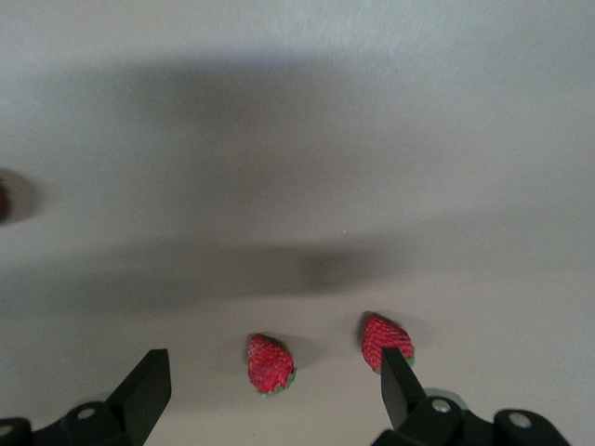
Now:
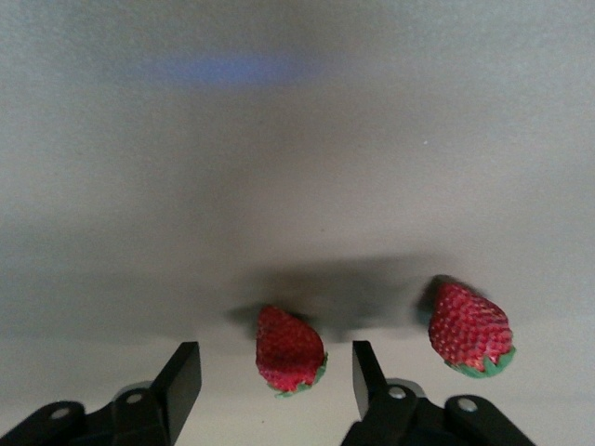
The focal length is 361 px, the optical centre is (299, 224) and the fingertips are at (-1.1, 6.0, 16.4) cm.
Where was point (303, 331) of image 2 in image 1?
[279, 350]
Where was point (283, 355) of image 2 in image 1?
[265, 367]
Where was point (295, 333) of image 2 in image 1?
[274, 351]
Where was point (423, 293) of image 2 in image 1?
[357, 323]
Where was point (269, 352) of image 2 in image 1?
[256, 365]
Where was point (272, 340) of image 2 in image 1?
[257, 354]
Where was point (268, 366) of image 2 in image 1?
[255, 375]
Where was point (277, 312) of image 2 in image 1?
[261, 337]
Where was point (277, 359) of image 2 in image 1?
[261, 369]
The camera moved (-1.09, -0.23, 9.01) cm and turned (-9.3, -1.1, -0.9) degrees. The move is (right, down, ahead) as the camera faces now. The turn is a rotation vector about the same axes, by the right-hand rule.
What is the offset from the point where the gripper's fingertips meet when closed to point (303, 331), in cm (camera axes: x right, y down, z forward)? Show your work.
Match in image 1: (279, 350)
Lens distortion: small
With the camera's turn undone = (279, 350) rotated by (9.3, 1.1, 0.9) degrees = (285, 287)
Parallax in y = 287 - 331 = -44 px
Pixels from centre = 287 - 224 = 63 px
Depth = (focal length · move down - pixels from centre · move ahead) / parallax = (361 · (-0.23) - 63 · 9.01) / (-44) = (-83.03 - 567.63) / (-44) = -650.66 / (-44) = 14.8 cm
Right of the camera = (x - centre x) · depth / focal length = (303 - 299) · 14.8 / 361 = 0.2 cm
Down from the camera = (y - centre y) · depth / focal length = (331 - 224) · 14.8 / 361 = 4.4 cm
Offset = (right, down, depth) - fingertips = (0.2, 4.4, 14.8) - (-1.1, 6.0, 16.4) = (1.3, -1.6, -1.6) cm
If I closed now, would that point be between the fingertips? maybe
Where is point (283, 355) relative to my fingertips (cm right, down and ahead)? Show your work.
Match in image 1: (265, 367)
Lens distortion: small
With the camera's turn undone = (265, 367) rotated by (9.3, 1.1, 0.9) degrees = (272, 302)
Parallax in y = 302 - 355 = -53 px
Pixels from centre = 302 - 224 = 78 px
Depth = (focal length · move down - pixels from centre · move ahead) / parallax = (361 · (-0.23) - 78 · 9.01) / (-53) = (-83.03 - 702.78) / (-53) = -785.81 / (-53) = 14.8 cm
Right of the camera = (x - centre x) · depth / focal length = (283 - 299) · 14.8 / 361 = -0.7 cm
Down from the camera = (y - centre y) · depth / focal length = (355 - 224) · 14.8 / 361 = 5.4 cm
Offset = (right, down, depth) - fingertips = (-0.7, 5.4, 14.8) - (-1.1, 6.0, 16.4) = (0.4, -0.6, -1.6) cm
If I closed now, would that point be between the fingertips? yes
